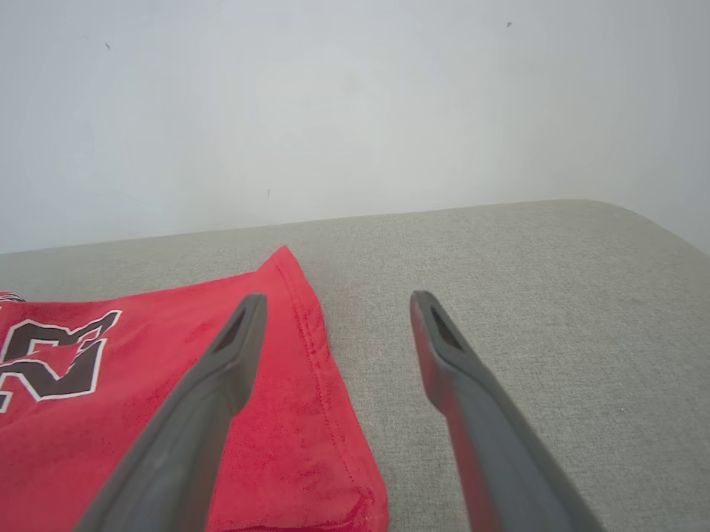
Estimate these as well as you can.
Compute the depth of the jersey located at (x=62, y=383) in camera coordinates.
Approximately 0.21 meters

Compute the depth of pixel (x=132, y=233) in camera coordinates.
Approximately 0.66 meters

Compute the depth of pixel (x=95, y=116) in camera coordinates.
Approximately 0.58 meters

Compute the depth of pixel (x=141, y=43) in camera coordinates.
Approximately 0.53 meters

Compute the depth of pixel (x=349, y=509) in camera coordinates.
Approximately 0.16 meters

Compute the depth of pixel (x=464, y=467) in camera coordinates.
Approximately 0.07 meters

